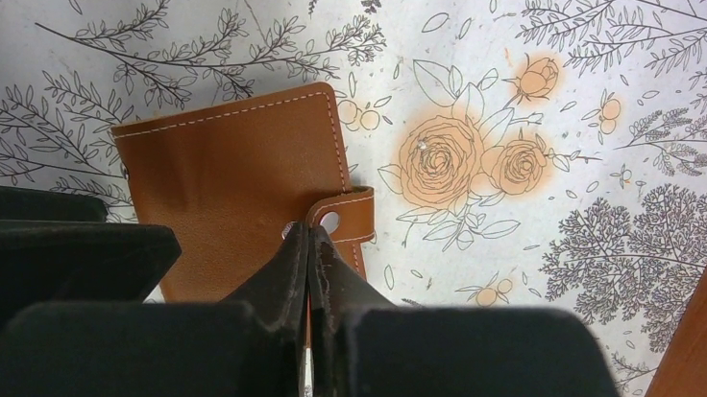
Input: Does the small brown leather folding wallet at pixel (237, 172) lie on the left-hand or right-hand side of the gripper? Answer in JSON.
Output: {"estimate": "left"}
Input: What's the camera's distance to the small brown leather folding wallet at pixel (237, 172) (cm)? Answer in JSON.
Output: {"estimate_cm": 14.5}
